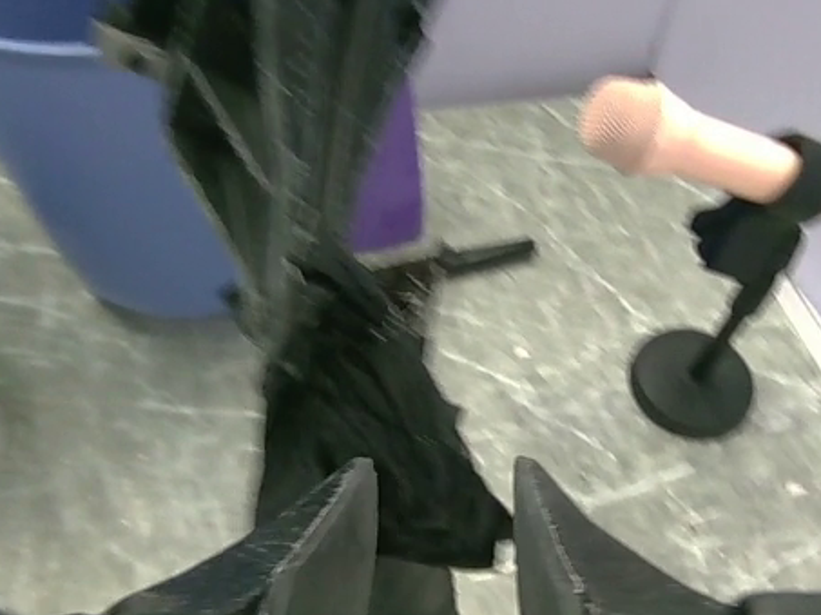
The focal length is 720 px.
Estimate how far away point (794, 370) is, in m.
0.650
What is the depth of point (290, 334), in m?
0.164
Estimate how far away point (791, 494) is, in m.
0.583
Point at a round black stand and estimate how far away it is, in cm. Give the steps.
Position in the image: (695, 401)
Edges: (638, 354), (745, 415)
Span in the image = √((745 - 638)² + (415 - 354)²) = 123 px
Physical span ≈ 10.3 cm
Depth = focal length · physical span / span in the image = 720 · 10.3 / 123 = 60.3 cm
